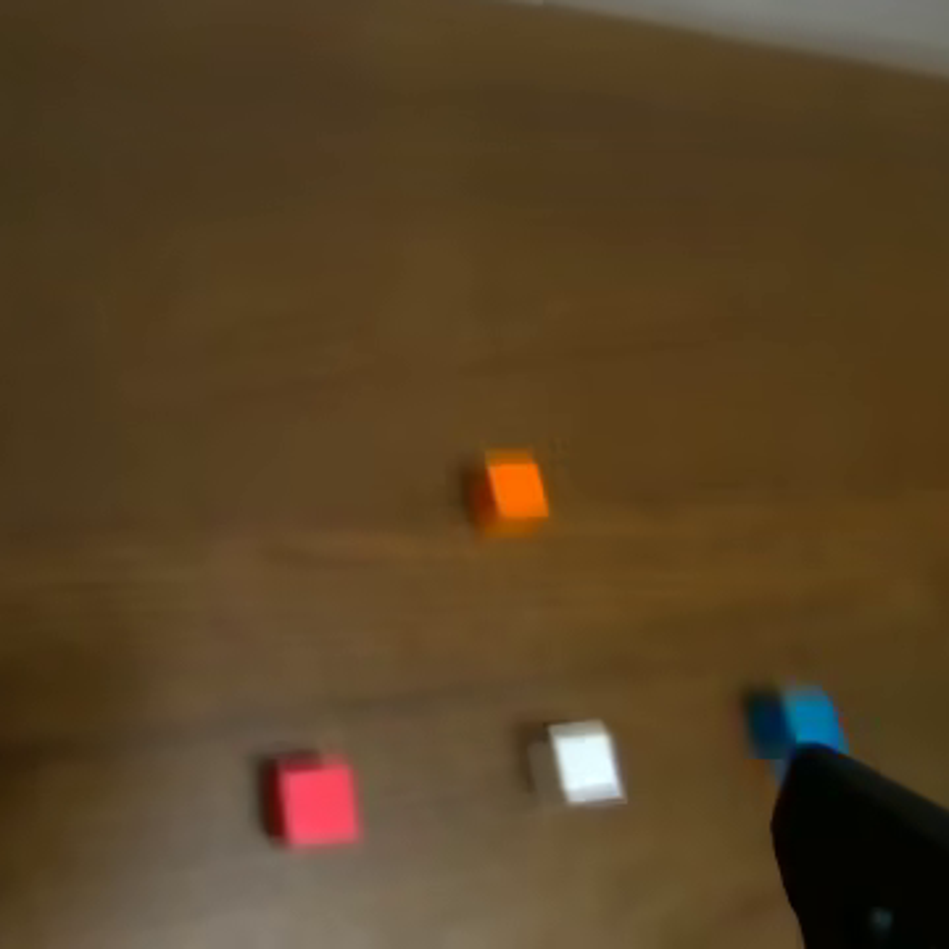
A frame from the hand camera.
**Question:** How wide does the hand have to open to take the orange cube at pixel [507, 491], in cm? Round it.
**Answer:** Around 3 centimeters.

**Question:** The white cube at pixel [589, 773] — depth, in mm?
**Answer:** Around 344 millimeters.

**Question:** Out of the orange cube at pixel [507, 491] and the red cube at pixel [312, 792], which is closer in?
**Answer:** The red cube.

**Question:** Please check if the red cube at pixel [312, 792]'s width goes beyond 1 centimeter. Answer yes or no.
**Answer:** Yes.

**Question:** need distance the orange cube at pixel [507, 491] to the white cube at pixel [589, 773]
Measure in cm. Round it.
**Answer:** Around 12 centimeters.

